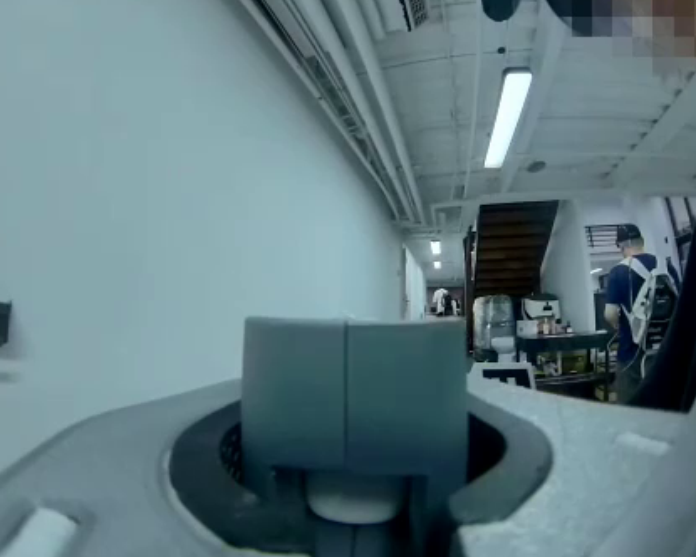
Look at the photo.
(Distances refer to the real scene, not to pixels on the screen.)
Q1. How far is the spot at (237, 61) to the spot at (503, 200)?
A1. ~3.40 meters

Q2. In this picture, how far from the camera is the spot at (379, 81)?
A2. ~1.26 meters

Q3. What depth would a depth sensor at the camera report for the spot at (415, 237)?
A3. ~4.27 meters

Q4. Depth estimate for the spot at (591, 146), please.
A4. ~1.79 meters

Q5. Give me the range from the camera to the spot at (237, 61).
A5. ~0.86 meters

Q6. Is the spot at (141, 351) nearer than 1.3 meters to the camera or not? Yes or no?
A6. yes

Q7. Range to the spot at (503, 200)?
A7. ~2.98 meters

